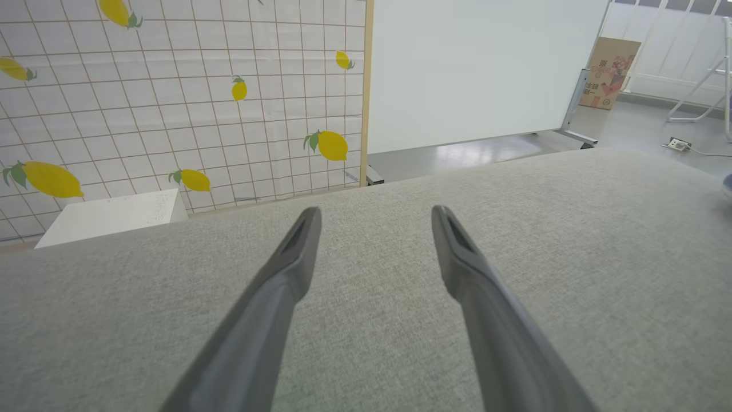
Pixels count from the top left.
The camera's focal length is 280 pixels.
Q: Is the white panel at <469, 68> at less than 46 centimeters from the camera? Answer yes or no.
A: no
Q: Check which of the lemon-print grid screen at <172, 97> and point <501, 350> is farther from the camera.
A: lemon-print grid screen at <172, 97>
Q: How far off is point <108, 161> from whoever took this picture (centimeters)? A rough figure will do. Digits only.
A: 55
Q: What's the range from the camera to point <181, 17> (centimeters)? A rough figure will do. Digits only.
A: 49
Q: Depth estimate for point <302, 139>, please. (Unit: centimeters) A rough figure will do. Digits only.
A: 69
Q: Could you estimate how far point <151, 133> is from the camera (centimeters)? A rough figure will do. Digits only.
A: 56
